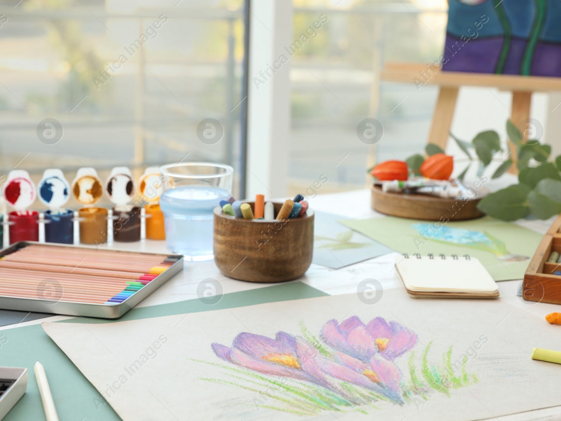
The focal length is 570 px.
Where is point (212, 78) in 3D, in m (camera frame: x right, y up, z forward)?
(-0.41, 0.80, 3.48)

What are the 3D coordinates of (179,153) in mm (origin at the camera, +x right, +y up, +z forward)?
(-618, 350, 3522)

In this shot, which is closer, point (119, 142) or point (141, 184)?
point (141, 184)

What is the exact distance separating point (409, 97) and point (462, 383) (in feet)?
15.5

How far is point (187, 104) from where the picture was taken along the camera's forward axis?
3.49 meters

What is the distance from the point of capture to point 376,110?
4053 millimetres

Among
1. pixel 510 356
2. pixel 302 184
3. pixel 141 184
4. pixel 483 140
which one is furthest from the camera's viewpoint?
pixel 302 184

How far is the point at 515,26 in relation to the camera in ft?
5.72

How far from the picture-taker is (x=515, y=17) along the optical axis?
174 centimetres

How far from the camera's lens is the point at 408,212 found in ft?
3.82

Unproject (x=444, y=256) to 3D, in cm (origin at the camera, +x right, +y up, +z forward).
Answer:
(26, -7, 90)

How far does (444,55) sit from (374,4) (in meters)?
3.31

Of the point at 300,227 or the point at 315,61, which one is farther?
the point at 315,61

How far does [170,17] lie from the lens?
3036mm

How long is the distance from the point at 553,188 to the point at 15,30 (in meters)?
2.64

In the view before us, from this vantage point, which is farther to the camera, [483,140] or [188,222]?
[483,140]

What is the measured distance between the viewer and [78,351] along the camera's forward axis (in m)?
0.60

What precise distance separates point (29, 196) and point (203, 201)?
288 mm

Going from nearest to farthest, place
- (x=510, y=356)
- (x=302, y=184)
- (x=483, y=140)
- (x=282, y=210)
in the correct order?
(x=510, y=356) → (x=282, y=210) → (x=483, y=140) → (x=302, y=184)

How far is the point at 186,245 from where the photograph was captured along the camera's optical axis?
920 mm

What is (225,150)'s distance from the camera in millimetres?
2885

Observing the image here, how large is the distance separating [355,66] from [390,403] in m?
5.17

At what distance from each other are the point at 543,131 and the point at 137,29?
2.04 meters
